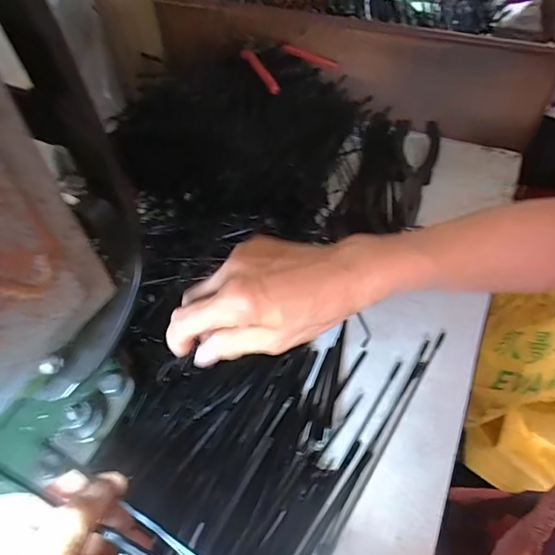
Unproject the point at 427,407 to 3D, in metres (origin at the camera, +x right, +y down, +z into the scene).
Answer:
(0.113, 0.098, 0.313)

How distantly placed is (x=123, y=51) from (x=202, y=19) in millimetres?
137

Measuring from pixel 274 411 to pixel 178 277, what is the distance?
0.494ft

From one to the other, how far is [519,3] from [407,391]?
79.3 centimetres

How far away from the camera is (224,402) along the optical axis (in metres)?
0.314

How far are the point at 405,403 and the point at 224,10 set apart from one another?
1.755ft

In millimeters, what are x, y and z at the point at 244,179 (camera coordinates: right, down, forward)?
(-34, -100, 427)

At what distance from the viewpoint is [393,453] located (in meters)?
0.295

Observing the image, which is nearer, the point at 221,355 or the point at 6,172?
the point at 6,172

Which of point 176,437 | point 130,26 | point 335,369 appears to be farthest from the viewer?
point 130,26

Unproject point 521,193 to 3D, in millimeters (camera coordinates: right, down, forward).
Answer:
(511, -176, 874)

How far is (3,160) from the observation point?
13.5 centimetres

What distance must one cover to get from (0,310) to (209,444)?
188mm

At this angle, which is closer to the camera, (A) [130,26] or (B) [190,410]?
(B) [190,410]

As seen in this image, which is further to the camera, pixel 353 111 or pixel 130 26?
pixel 353 111

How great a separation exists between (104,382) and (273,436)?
0.407ft

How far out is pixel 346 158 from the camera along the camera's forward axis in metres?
0.500

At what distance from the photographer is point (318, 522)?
0.268 m

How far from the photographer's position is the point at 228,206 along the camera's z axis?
42.1 centimetres

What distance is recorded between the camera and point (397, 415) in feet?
1.020

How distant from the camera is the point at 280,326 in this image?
233 mm

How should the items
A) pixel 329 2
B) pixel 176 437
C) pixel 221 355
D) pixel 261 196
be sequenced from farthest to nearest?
pixel 329 2 > pixel 261 196 > pixel 176 437 > pixel 221 355

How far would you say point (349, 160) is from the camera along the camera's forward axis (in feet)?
1.625
